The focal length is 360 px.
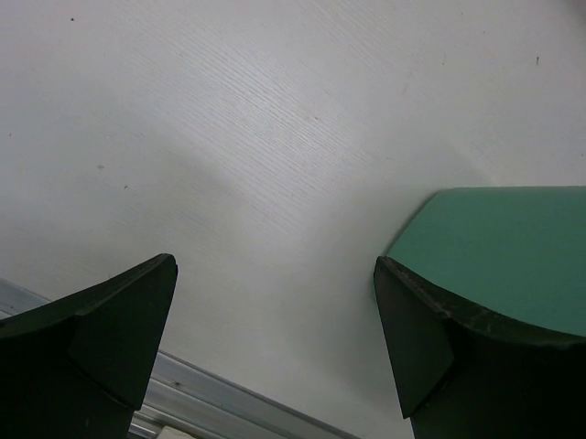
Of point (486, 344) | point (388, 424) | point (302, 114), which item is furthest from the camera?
point (388, 424)

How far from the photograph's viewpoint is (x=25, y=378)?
66mm

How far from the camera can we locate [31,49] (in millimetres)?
303

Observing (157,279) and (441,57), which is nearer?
(157,279)

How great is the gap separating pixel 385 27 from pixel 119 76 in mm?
276

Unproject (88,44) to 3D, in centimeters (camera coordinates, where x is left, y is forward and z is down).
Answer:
(17.5, 31.4, -15.8)

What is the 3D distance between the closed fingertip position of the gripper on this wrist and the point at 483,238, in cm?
23.5

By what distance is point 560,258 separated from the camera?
23.7 cm

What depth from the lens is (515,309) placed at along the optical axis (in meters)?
0.24

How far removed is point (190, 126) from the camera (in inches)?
13.67

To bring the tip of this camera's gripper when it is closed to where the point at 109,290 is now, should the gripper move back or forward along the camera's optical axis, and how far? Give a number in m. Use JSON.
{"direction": "back", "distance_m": 0.048}

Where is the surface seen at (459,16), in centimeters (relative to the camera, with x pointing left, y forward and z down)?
(-19.7, 40.5, -23.5)

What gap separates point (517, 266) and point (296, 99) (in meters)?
0.25

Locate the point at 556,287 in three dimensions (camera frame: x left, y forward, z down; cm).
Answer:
(-17.2, 22.6, 4.1)

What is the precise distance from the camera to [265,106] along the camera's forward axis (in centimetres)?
36.3

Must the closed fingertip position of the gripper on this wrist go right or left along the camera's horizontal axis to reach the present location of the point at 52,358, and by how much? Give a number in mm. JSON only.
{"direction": "left", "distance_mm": 43}

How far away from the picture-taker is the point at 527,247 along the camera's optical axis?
265 mm

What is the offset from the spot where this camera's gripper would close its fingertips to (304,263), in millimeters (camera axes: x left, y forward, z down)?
(-26, 251, 29)

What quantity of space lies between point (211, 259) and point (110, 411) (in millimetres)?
277

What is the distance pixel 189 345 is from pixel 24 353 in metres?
0.34

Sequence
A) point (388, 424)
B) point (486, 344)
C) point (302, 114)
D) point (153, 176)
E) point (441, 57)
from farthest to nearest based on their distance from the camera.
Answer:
point (388, 424) > point (441, 57) > point (302, 114) > point (153, 176) > point (486, 344)

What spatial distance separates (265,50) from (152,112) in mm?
126

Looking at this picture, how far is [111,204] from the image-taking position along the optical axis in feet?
1.11

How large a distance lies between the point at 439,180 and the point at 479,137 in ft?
0.25

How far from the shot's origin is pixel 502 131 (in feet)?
1.46

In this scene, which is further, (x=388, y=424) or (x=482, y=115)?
(x=388, y=424)

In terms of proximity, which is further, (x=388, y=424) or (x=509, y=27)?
(x=388, y=424)
